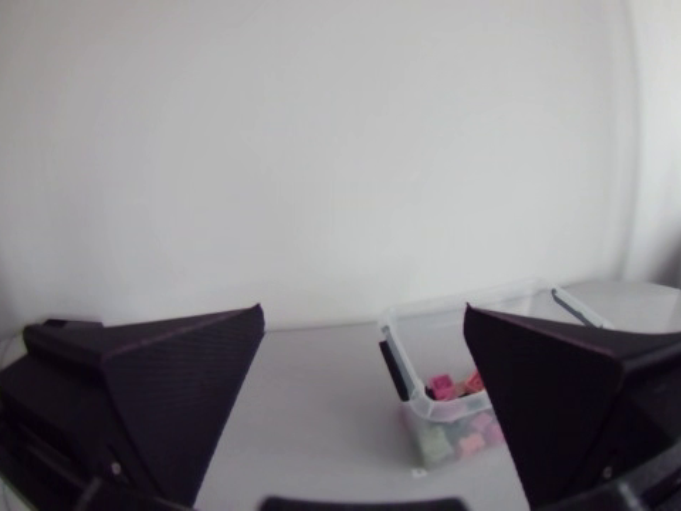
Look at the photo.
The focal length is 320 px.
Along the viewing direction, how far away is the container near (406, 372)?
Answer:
Approximately 314 mm
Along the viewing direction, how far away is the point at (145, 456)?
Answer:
Approximately 47 mm
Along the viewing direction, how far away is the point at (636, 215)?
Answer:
Approximately 675 mm
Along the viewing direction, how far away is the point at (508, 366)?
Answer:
Approximately 71 mm
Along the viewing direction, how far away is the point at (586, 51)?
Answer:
Approximately 495 mm
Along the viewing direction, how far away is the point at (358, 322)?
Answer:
Approximately 708 mm
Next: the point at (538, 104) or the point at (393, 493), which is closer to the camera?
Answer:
The point at (393, 493)
